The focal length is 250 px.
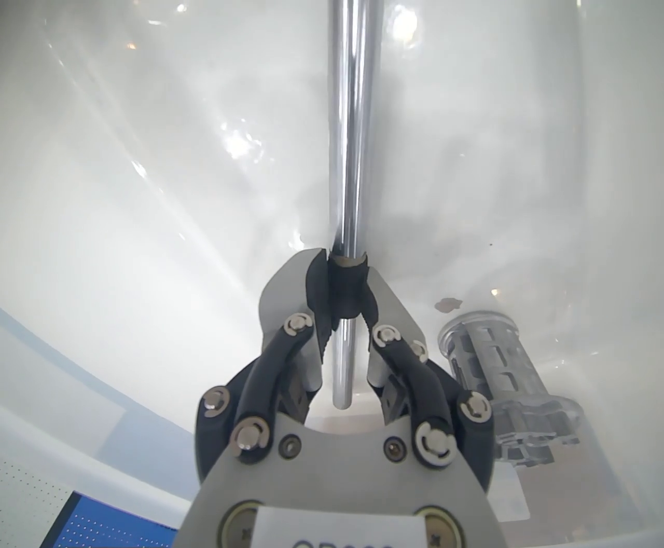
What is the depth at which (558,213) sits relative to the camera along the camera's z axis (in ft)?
0.369

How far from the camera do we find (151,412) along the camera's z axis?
26.4 centimetres

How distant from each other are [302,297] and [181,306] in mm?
109

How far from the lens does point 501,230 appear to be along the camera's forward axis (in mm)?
121

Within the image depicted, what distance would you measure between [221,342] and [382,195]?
0.156 m

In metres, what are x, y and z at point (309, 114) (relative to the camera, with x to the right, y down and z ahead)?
(-0.005, -0.064, 0.098)

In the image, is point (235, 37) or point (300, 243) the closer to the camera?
point (235, 37)

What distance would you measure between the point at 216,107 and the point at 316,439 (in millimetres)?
122

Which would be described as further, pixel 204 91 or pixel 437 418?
pixel 204 91

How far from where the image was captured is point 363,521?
0.153 ft

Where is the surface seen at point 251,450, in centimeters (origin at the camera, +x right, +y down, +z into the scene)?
(-1.7, 4.2, 5.8)

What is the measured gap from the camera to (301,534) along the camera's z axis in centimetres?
4.5

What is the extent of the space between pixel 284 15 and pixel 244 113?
0.036 meters

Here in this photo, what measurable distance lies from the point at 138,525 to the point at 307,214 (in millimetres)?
1885

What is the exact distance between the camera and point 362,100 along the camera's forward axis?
0.085 metres

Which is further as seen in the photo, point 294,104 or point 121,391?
point 121,391

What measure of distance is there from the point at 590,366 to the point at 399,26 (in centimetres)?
23.1

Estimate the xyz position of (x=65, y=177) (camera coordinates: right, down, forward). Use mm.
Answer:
(-129, -49, 115)

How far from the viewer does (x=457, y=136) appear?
0.098 metres

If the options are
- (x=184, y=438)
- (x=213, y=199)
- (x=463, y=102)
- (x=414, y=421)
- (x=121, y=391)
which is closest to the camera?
(x=414, y=421)

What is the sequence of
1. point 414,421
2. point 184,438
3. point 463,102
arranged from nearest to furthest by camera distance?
1. point 414,421
2. point 463,102
3. point 184,438

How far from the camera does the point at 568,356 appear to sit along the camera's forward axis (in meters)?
0.162

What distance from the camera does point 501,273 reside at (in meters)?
0.135
